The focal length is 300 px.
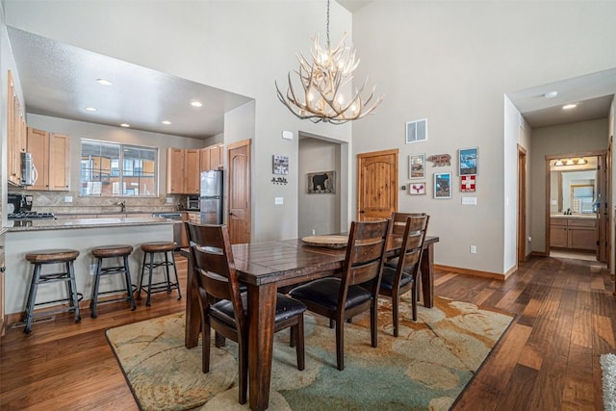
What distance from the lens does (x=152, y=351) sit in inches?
83.4

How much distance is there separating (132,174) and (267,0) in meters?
4.61

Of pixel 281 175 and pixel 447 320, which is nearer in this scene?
pixel 447 320

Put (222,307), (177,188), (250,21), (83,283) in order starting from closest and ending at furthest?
(222,307) → (83,283) → (250,21) → (177,188)

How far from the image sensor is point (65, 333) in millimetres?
2436

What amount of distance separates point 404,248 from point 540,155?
5.86m

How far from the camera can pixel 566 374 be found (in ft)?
6.16

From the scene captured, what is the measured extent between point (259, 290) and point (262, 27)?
441 cm

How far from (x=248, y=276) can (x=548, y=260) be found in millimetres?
6506

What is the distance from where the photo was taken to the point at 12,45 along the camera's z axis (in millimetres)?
2932

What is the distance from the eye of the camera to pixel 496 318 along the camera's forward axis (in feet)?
9.11

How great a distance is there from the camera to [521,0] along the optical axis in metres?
3.99

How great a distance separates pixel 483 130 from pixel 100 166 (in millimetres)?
7166

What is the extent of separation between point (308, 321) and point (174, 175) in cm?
542

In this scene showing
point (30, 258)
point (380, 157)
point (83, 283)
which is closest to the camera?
point (30, 258)

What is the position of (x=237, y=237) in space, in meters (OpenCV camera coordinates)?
(-1.16, 0.52, 4.85)

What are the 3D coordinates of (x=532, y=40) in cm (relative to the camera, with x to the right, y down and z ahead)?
(299, -219, 394)

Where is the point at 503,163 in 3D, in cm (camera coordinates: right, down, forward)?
(278, -60, 421)

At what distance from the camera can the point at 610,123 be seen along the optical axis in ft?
14.9

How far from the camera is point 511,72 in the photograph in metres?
4.12

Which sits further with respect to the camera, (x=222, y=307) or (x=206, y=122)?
(x=206, y=122)

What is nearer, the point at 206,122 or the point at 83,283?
the point at 83,283

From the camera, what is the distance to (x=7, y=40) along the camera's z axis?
2.77 m
